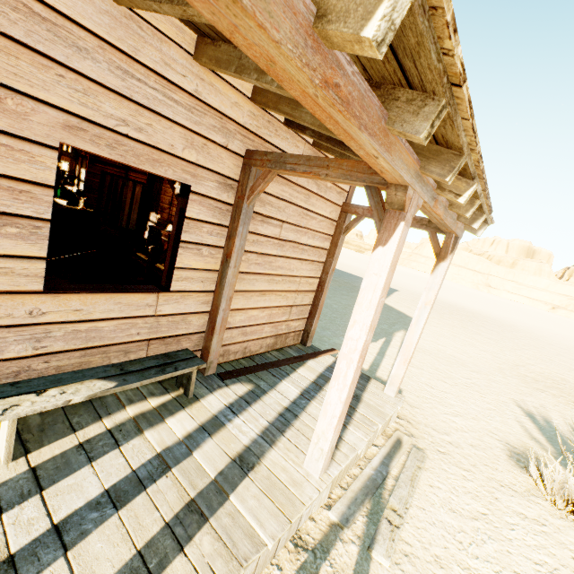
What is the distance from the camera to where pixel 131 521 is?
1.89 meters

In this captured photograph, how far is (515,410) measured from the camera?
655 cm

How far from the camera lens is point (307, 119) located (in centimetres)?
261

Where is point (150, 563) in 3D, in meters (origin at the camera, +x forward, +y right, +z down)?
(1.70, -0.81, 1.64)

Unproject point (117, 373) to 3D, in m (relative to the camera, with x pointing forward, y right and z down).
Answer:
(2.60, -1.54, 0.78)

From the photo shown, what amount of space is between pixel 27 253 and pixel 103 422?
5.12 feet

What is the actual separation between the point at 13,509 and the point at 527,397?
10.1 meters

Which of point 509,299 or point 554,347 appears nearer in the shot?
point 554,347

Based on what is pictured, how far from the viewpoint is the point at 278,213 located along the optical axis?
13.1 feet

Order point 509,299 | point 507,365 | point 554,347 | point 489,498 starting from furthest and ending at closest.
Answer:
1. point 509,299
2. point 554,347
3. point 507,365
4. point 489,498

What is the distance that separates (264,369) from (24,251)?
306cm

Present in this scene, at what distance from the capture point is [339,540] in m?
2.58

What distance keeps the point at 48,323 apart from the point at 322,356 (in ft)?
13.5

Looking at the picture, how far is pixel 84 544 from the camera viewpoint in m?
1.70

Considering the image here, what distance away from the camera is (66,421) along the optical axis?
2480mm

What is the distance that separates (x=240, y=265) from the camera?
3770 millimetres

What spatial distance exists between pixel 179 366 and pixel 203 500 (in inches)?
48.7

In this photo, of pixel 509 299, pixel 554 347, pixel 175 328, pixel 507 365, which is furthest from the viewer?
pixel 509 299

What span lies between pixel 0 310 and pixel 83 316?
1.76 feet

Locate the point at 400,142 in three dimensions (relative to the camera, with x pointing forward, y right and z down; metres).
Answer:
(1.68, 0.66, -0.85)

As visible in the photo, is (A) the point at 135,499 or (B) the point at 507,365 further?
(B) the point at 507,365

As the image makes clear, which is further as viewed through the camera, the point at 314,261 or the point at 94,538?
the point at 314,261

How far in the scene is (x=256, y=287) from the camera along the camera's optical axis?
4.15 metres
